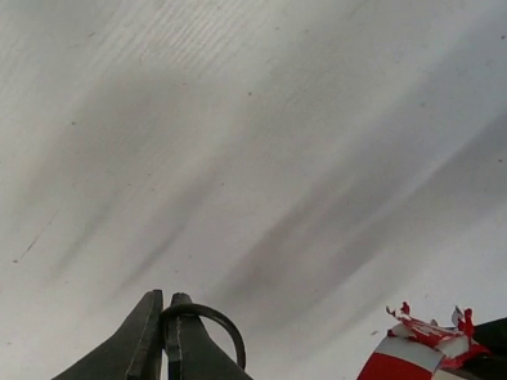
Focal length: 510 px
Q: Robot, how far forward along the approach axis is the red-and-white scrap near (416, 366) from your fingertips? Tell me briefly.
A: Around 10 millimetres forward.
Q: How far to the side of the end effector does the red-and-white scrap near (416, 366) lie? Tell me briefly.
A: 99 millimetres right or so.
